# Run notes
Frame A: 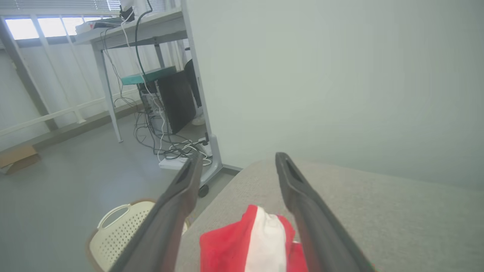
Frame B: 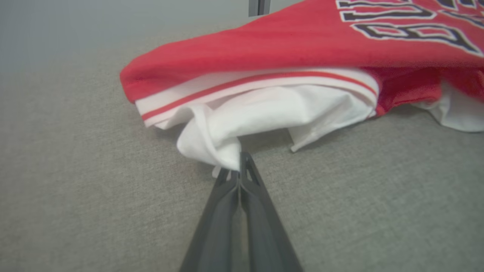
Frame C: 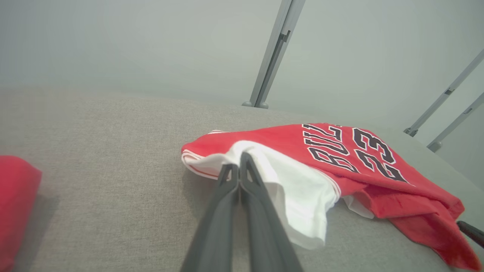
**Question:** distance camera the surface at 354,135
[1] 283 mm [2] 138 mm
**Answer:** 1

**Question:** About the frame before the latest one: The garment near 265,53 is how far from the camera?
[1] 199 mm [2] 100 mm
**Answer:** 2

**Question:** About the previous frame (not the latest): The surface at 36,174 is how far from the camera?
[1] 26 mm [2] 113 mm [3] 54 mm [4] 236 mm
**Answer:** 2

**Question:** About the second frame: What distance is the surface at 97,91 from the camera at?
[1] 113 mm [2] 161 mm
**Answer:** 2

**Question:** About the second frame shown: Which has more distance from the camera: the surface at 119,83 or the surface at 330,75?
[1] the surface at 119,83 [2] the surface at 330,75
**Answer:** 1

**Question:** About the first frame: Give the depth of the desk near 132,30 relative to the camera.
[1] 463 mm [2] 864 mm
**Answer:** 2

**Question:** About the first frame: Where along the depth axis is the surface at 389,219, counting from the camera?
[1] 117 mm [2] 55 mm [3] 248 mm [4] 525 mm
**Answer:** 3

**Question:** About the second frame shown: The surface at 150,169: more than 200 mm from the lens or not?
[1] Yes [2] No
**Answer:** 2

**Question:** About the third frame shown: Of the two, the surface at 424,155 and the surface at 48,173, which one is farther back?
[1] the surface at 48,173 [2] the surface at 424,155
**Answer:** 2

